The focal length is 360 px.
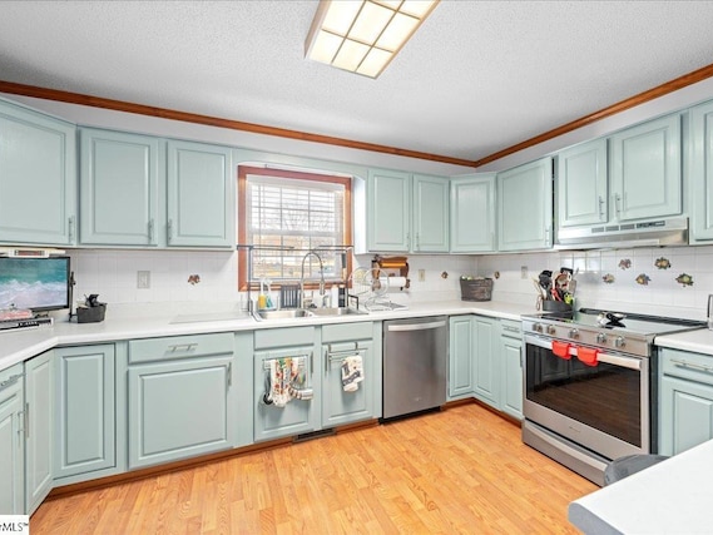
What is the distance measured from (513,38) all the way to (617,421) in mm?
2163

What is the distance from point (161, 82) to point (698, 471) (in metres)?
2.92

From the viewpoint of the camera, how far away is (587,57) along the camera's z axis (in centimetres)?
194

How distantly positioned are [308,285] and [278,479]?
5.01 feet

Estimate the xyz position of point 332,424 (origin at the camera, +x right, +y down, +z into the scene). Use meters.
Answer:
(-0.17, 1.15, 2.62)

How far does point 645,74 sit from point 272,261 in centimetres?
292

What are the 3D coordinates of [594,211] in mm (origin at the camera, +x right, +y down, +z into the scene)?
(1649, -390, 2399)

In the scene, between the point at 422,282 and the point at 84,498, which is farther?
the point at 422,282

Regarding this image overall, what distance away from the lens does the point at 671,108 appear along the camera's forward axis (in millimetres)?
2234

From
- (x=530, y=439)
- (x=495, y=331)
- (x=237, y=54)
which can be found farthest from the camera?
(x=495, y=331)

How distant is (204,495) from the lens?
6.60 ft

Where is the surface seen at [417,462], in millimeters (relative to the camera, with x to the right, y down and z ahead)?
(400, 1263, 2283)

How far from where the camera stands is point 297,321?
2498mm

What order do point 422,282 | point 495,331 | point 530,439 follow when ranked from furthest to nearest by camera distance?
point 422,282, point 495,331, point 530,439

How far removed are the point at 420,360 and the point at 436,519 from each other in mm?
1240

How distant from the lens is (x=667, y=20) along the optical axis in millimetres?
1643

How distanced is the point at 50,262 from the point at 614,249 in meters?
3.90

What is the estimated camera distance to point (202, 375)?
225 centimetres

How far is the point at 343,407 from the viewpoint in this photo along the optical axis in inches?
105

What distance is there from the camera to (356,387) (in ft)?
8.69

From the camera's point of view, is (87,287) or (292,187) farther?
(292,187)

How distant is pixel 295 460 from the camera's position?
92.4 inches
